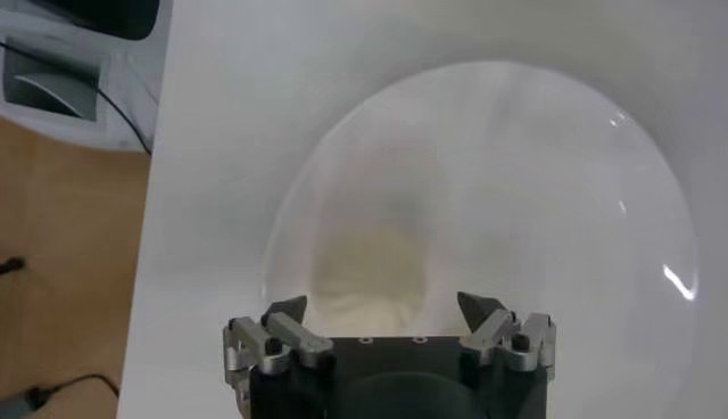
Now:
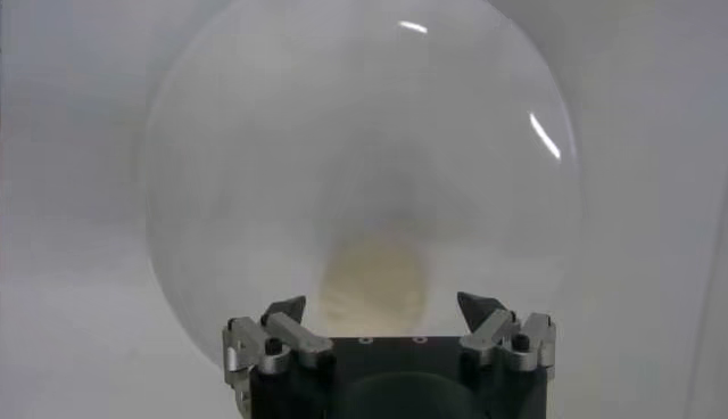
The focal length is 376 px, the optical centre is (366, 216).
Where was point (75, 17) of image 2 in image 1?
[219, 111]
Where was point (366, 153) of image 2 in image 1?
[475, 241]
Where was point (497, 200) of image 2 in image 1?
[605, 293]
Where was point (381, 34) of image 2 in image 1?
[498, 128]
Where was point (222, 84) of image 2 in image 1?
[346, 176]
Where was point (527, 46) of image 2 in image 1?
[648, 143]
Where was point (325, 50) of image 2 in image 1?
[443, 143]
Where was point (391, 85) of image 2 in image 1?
[504, 176]
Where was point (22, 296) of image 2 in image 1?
[148, 362]
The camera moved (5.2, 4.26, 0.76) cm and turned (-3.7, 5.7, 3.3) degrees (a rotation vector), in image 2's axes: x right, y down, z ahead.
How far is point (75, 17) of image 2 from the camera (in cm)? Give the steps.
Match in image 1: (219, 111)
Lens distortion: small
Without the rotation = (219, 111) rotated by (3.7, -5.7, -3.3) degrees = (163, 89)
Disparity in x = 163 - 75 = 88 px
Pixels from centre = 163 - 366 = -203 px
Depth = (focal length * move right - pixels from centre * move ahead) / disparity = (376 * 5.2 - (-203) * 0.76) / 88 = (1955.2 - (-154.28)) / 88 = 2109.48 / 88 = 24.0 cm
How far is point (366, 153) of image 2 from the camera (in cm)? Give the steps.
Match in image 1: (475, 241)
Lens distortion: small
Without the rotation = (475, 241) rotated by (3.7, -5.7, -3.3) degrees = (436, 211)
Disparity in x = 436 - 366 = 70 px
Pixels from centre = 436 - 366 = 70 px
Depth = (focal length * move right - pixels from centre * move ahead) / disparity = (376 * 5.2 - 70 * 0.76) / 70 = (1955.2 - 53.2) / 70 = 1902 / 70 = 27.2 cm
